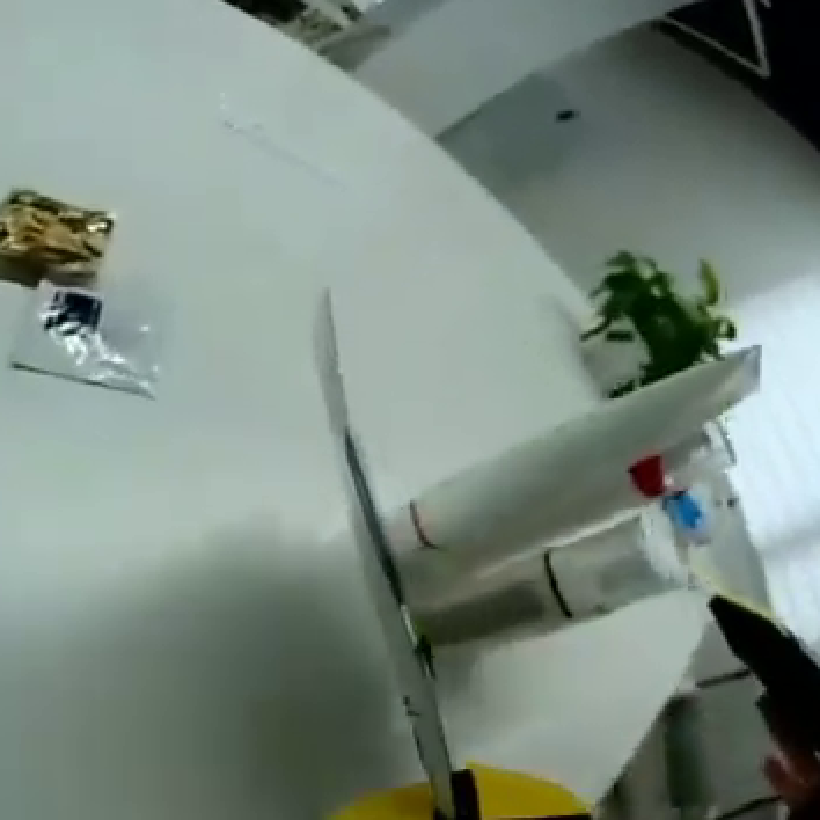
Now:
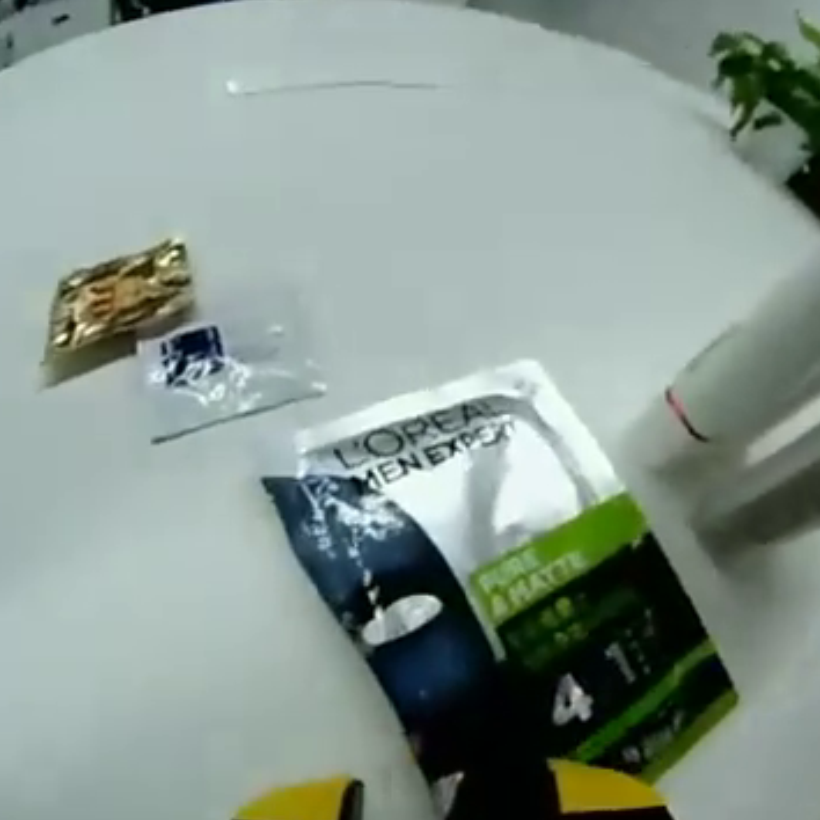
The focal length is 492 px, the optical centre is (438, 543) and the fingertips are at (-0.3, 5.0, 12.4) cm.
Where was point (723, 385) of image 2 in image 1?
[460, 505]
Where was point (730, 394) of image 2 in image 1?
[464, 514]
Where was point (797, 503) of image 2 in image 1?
[498, 613]
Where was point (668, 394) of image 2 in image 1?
[411, 505]
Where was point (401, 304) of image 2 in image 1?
[240, 359]
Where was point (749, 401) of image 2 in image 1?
[480, 523]
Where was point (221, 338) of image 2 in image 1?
[101, 313]
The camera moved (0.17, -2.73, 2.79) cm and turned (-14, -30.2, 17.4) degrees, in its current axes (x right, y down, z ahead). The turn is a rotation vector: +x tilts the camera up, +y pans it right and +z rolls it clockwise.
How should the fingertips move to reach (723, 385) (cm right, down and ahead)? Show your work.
Same point in image 1: (460, 505)
Lens distortion: too large to triangulate
Depth ~ 13.7 cm
Right of the camera ~ 9.4 cm
Down from the camera ~ -5.2 cm
Offset = (right, down, depth) - fingertips = (9.4, -5.2, 13.7) - (-0.3, 5.0, 12.4) = (9.7, -10.2, 1.3) cm
Between the fingers? no
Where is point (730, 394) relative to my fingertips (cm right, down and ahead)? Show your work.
Same point in image 1: (464, 514)
Lens distortion: too large to triangulate
Depth ~ 13.7 cm
Right of the camera ~ 9.7 cm
Down from the camera ~ -4.9 cm
Offset = (right, down, depth) - fingertips = (9.7, -4.9, 13.7) - (-0.3, 5.0, 12.4) = (10.0, -9.9, 1.3) cm
Between the fingers? no
